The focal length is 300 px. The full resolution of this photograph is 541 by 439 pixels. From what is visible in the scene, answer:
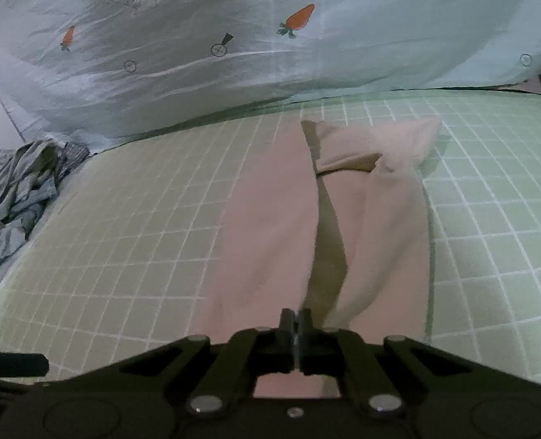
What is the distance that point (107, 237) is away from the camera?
374mm

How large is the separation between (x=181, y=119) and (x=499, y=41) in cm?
64.1

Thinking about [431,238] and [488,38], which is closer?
[431,238]

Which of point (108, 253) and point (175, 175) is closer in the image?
point (108, 253)

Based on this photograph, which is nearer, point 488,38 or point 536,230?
point 536,230

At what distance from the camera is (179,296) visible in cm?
26.2

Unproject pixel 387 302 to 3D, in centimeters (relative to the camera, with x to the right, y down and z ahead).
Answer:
(8.3, 5.9, 20.1)

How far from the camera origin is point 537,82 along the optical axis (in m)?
0.41

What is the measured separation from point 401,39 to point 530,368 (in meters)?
0.49

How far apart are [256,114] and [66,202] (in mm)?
421

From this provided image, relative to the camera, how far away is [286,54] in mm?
449

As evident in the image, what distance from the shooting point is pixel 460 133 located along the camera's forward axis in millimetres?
361

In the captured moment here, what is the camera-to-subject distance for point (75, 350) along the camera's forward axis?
0.788ft

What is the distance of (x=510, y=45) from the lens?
36.3 cm

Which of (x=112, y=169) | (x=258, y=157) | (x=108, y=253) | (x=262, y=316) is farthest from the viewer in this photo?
(x=112, y=169)

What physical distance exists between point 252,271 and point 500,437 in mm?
208

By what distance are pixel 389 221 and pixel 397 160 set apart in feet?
0.33

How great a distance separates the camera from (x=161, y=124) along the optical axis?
60.2 centimetres

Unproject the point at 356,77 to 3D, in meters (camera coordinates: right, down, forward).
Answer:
(0.147, -0.255, 0.484)

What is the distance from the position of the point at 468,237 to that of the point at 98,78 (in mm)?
680

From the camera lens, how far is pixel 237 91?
0.52 m

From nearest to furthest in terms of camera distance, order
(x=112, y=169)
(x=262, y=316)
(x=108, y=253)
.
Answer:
(x=262, y=316), (x=108, y=253), (x=112, y=169)

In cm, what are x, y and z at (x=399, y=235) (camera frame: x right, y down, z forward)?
(10.7, 1.2, 23.6)
